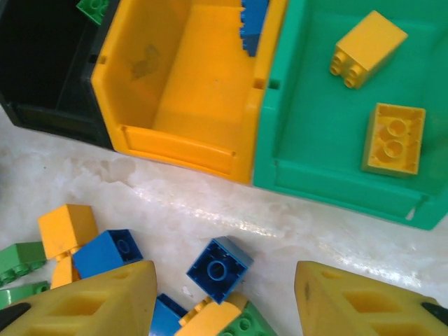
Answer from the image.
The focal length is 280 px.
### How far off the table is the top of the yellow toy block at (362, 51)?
3.7 centimetres.

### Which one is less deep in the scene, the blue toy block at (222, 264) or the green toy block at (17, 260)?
The blue toy block.

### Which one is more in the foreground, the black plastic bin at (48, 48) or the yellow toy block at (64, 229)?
The yellow toy block.

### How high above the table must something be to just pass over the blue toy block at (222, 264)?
4.2 centimetres.

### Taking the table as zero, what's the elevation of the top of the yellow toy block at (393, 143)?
2.8 centimetres.

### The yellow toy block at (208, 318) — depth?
19.4 centimetres.

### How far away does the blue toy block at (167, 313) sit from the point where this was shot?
21.7 centimetres.

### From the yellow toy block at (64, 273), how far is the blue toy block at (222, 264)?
13.7 centimetres.

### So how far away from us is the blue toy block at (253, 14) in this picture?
22.6 centimetres.

